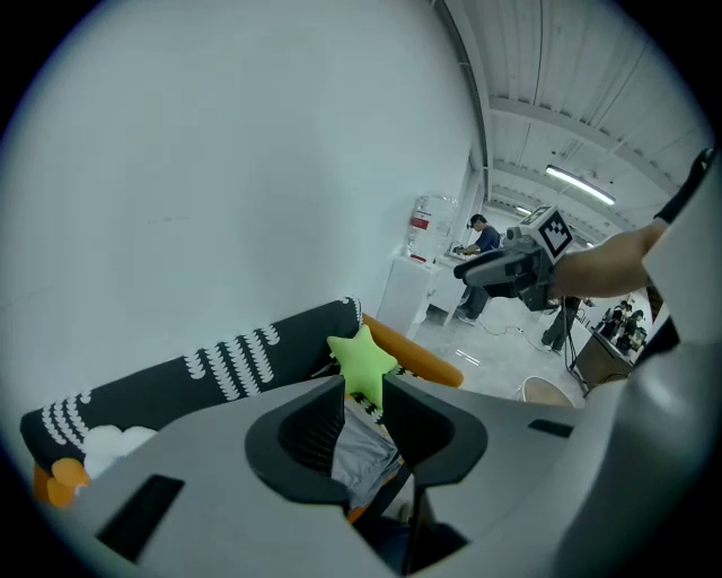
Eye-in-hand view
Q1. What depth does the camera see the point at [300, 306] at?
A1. 67.0 cm

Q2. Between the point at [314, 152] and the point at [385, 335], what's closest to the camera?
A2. The point at [314, 152]

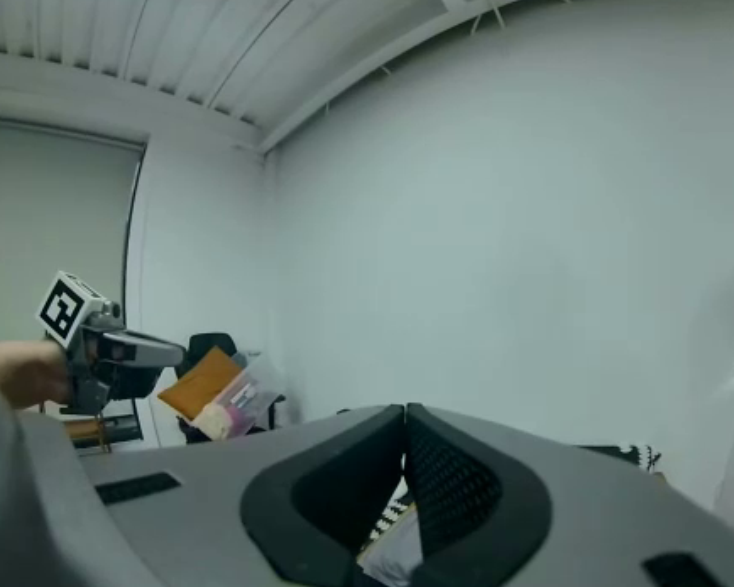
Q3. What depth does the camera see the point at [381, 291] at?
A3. 132.7 cm

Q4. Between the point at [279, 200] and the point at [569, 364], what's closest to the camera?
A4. The point at [569, 364]

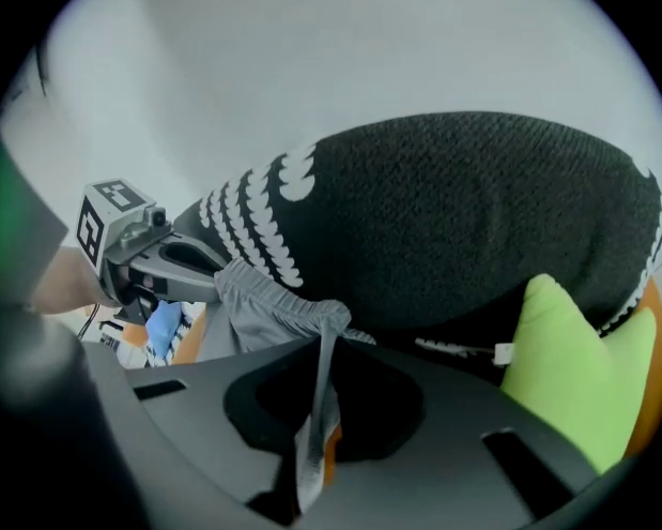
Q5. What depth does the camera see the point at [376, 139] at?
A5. 10.7 cm

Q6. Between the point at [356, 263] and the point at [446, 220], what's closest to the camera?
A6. The point at [446, 220]

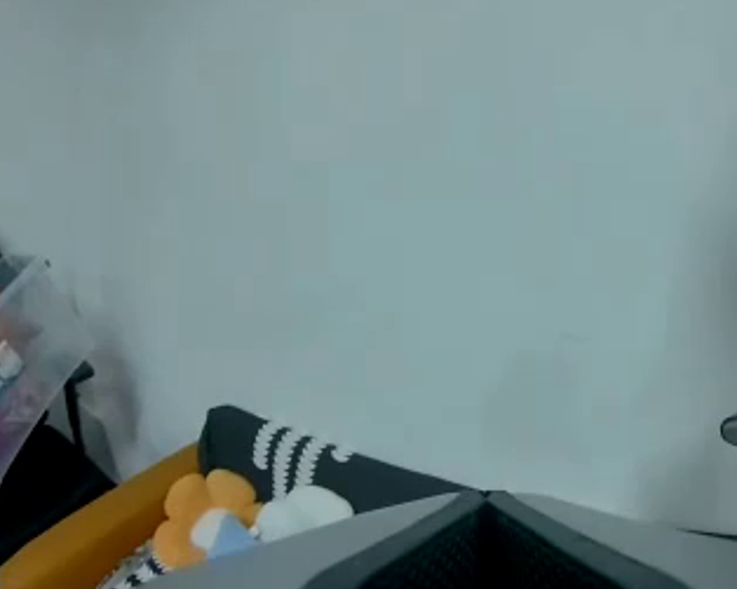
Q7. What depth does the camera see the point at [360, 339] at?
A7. 73.1 cm

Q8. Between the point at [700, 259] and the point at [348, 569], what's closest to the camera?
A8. The point at [348, 569]

